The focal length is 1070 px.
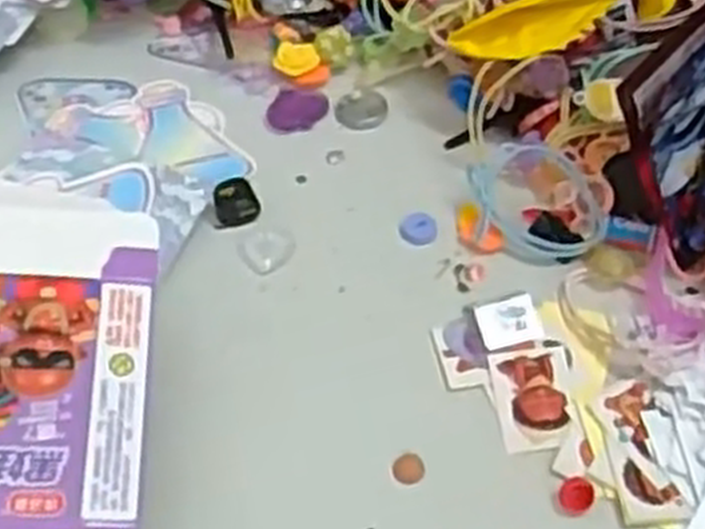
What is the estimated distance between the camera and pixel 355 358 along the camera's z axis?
1.377 feet

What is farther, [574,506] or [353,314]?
[353,314]

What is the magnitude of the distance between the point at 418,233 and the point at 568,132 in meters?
0.081

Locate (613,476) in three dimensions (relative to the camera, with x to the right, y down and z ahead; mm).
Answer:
(93, 75, 379)

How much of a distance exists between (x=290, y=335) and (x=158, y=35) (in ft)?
0.673

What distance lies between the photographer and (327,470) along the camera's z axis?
389 millimetres

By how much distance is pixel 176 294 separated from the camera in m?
0.443

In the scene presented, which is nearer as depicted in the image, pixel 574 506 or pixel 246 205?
pixel 574 506

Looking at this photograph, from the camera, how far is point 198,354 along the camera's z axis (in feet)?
1.399

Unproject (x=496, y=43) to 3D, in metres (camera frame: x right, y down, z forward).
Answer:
(0.062, -0.096, 0.456)

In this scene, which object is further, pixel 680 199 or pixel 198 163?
pixel 198 163

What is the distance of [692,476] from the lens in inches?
14.74

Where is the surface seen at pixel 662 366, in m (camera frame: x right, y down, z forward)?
(0.118, 0.039, 0.402)

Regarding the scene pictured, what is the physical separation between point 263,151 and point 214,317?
3.69 inches

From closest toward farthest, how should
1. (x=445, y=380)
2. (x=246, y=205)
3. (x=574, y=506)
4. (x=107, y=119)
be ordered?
(x=574, y=506), (x=445, y=380), (x=246, y=205), (x=107, y=119)

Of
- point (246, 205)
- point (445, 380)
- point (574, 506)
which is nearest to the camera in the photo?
point (574, 506)

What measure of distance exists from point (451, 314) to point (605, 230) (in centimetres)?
7.7

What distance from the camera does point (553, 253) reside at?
44.3 centimetres

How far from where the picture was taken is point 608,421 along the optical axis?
0.393 metres

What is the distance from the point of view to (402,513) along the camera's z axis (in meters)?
0.378

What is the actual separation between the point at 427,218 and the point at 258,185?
7.9cm

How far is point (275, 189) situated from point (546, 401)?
0.158 metres

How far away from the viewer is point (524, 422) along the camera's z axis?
15.64 inches
